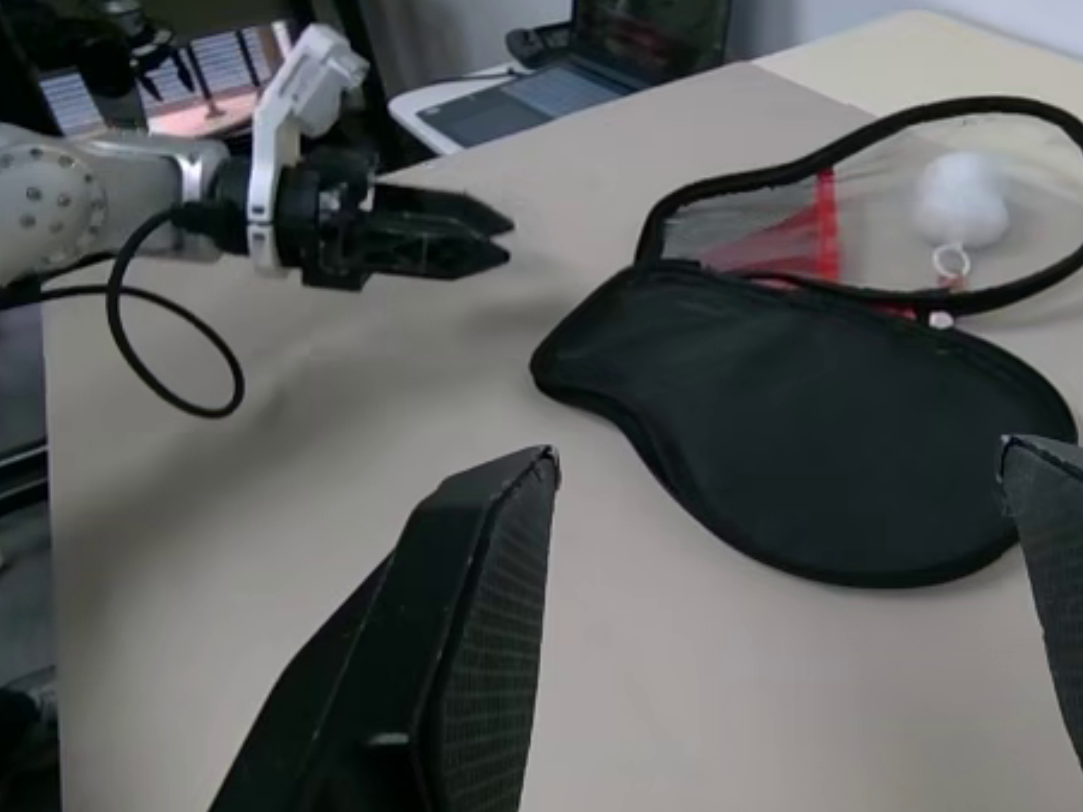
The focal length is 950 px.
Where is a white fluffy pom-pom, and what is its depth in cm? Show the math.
Location: (964, 212)
Edges: (962, 152), (962, 246)
Size in the image = 246 - 152 = 94 px
Physical size ~ 5.8 cm
Distance = focal length * physical size / size in the image = 950 * 5.8 / 94 = 58.6 cm
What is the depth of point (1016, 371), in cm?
45.8
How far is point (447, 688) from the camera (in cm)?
6.4
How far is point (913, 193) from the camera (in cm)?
62.0
